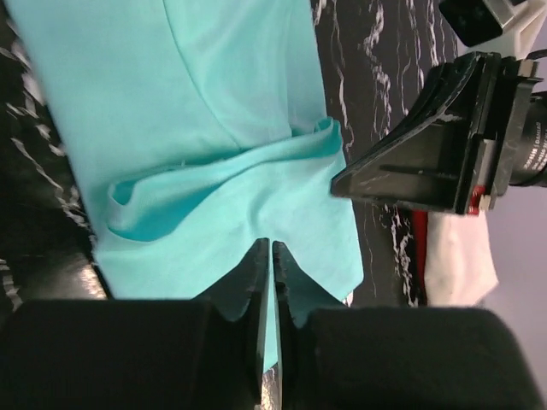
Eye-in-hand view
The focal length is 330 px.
- What distance separates the point at x=8, y=164 from the camera?
[A] 336mm
[B] 165mm
- [B] 165mm
- What distance separates the point at x=313, y=99 from the camera?
[A] 65mm
[B] 656mm
[C] 303mm
[D] 140mm
- [C] 303mm
- What distance separates the point at x=48, y=32 from the camera?
[A] 171mm
[B] 87mm
[C] 44mm
- [A] 171mm
- What distance separates the point at x=117, y=243 from the camera?
[A] 189mm
[B] 92mm
- [A] 189mm
